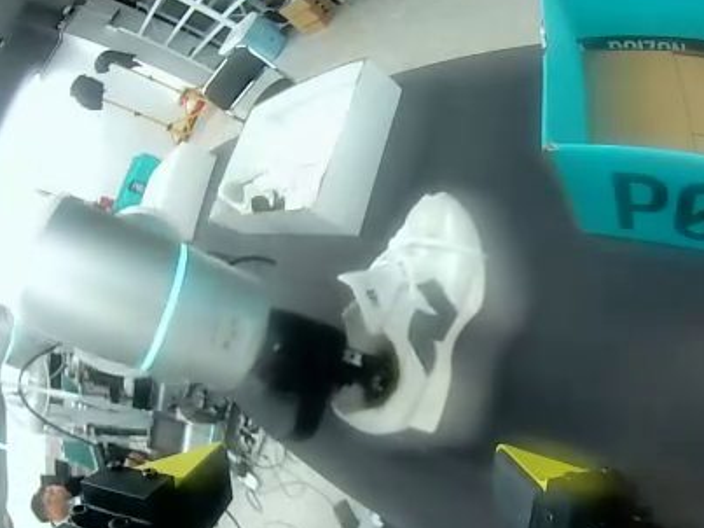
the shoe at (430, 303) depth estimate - 15 inches
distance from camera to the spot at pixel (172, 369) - 9 inches
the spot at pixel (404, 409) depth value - 14 inches
